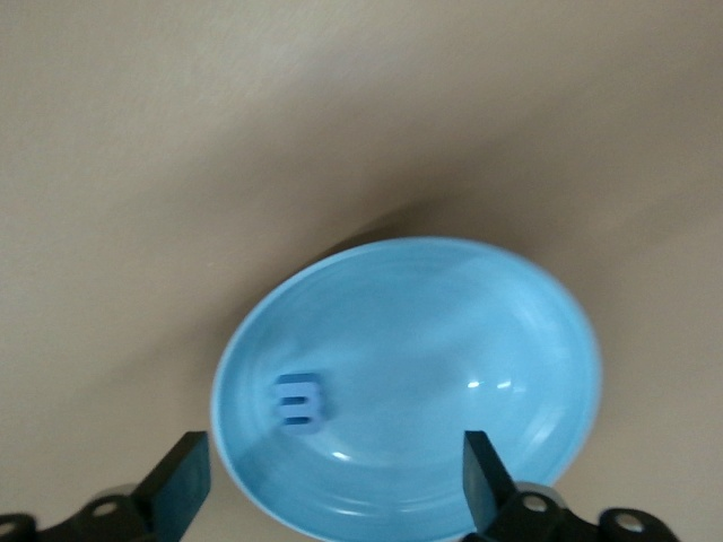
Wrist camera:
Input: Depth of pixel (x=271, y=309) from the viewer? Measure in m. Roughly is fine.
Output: From where the picture was taken, pixel (x=271, y=309) is about 0.20 m away.
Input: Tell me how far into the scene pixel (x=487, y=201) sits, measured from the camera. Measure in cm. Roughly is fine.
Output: The camera sees pixel (x=487, y=201) at a depth of 21 cm.
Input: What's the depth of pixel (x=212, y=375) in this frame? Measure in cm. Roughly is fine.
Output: In this image, the depth of pixel (x=212, y=375) is roughly 23 cm.
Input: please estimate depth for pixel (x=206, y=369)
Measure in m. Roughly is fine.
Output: From where the picture was taken, pixel (x=206, y=369) is about 0.23 m away.
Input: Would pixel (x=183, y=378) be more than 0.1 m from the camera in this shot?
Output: Yep.
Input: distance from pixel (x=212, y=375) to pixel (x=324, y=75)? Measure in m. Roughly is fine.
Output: distance from pixel (x=212, y=375) to pixel (x=324, y=75) is roughly 0.16 m
